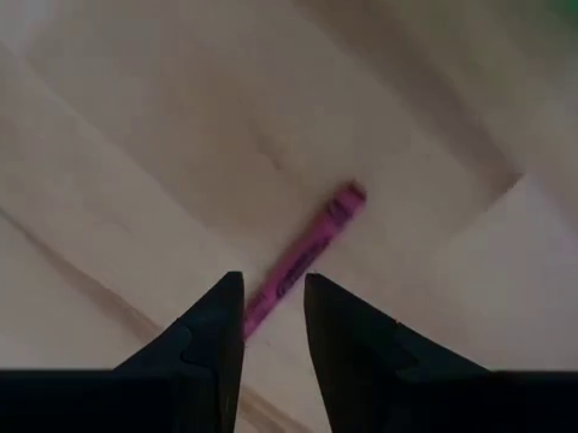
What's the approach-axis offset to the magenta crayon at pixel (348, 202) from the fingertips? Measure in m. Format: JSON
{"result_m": 0.038}

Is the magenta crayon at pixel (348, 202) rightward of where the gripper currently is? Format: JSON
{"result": true}

